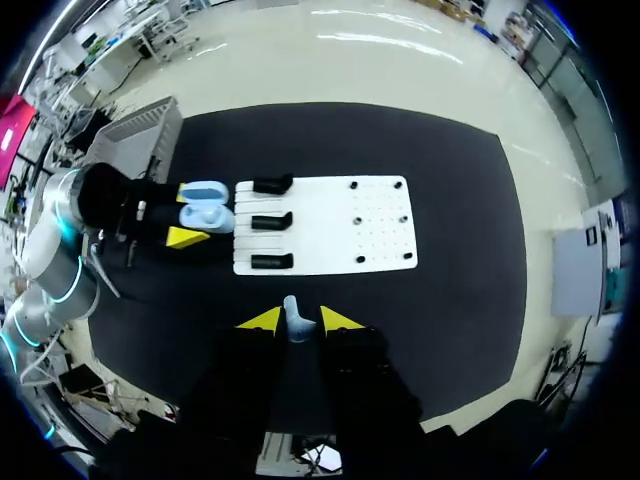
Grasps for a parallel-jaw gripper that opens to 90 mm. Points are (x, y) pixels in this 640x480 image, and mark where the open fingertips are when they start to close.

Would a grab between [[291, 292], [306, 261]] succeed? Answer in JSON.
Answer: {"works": false, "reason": "slips"}

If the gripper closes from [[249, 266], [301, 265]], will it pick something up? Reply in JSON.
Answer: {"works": true}

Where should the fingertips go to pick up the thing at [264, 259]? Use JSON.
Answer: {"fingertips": [[266, 276], [285, 247]]}

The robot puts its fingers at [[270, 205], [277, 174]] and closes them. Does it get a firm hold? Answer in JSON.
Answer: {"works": true}

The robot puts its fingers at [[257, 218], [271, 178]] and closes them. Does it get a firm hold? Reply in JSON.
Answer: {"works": false, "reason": "blocked"}

